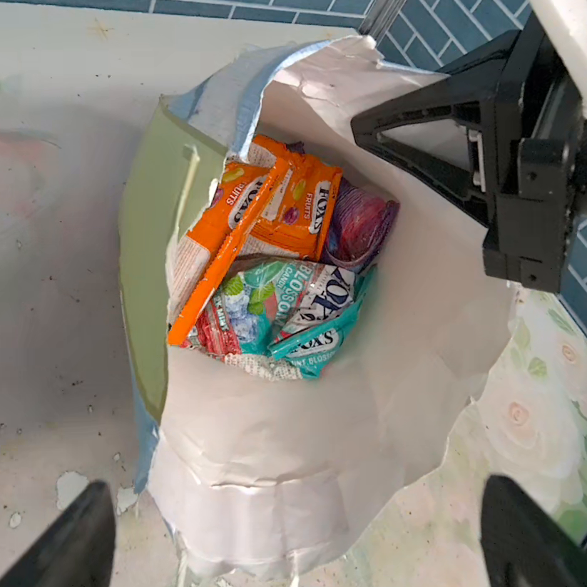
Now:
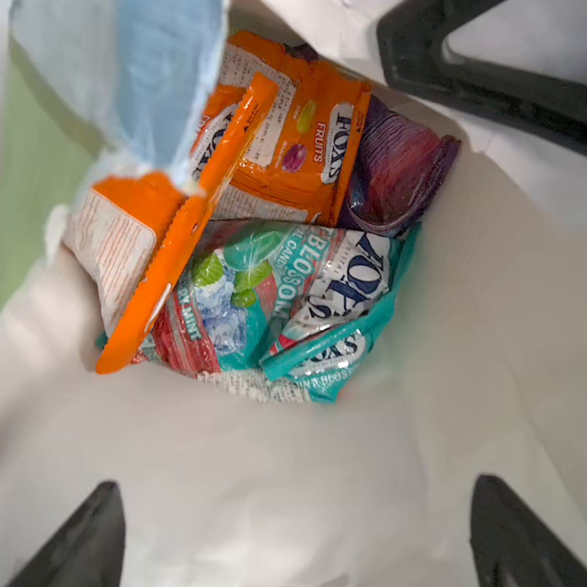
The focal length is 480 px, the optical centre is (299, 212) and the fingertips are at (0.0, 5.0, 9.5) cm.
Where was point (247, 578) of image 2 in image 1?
[264, 472]
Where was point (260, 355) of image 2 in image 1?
[267, 343]
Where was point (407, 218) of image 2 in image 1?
[367, 257]
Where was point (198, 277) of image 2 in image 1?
[227, 289]
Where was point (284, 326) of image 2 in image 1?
[283, 326]
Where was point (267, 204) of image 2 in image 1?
[271, 247]
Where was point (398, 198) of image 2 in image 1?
[360, 242]
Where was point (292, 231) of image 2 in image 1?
[289, 262]
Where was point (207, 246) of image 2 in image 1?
[233, 270]
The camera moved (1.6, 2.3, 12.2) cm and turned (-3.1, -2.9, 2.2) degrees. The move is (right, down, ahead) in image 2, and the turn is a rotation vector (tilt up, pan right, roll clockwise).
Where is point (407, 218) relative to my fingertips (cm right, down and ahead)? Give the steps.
Same point in image 1: (367, 257)
Lens distortion: small, but non-square pixels can throw off triangulation
Depth ≈ 23.1 cm
Right of the camera = (x - centre x) · depth / focal length = (407 - 299) · 23.1 / 480 = 5.2 cm
Down from the camera = (y - centre y) · depth / focal length = (218 - 212) · 23.1 / 480 = 0.3 cm
Offset = (right, down, depth) - fingertips = (5.2, 0.3, 23.1) - (0.0, 5.0, 9.5) = (5.2, -4.7, 13.6) cm
Would closing now pinch that exact spot? no
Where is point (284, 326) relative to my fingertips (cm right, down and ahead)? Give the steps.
Same point in image 1: (283, 326)
Lens distortion: small
With the camera's turn undone = (283, 326) rotated by (3.1, 2.9, -2.2) degrees = (311, 299)
Parallax in x = 311 - 284 = 27 px
Pixels from centre = 311 - 299 = 12 px
Depth = (focal length · move right - pixels from centre · move ahead) / parallax = (480 · 1.6 - 12 · 12.2) / 27 = (768 - 146.4) / 27 = 621.6 / 27 = 23.0 cm
Right of the camera ≈ -0.7 cm
Down from the camera ≈ 5.1 cm
Offset = (right, down, depth) - fingertips = (-0.7, 5.1, 23.0) - (0.0, 5.0, 9.5) = (-0.7, 0.1, 13.5) cm
Would closing now pinch that exact spot? no
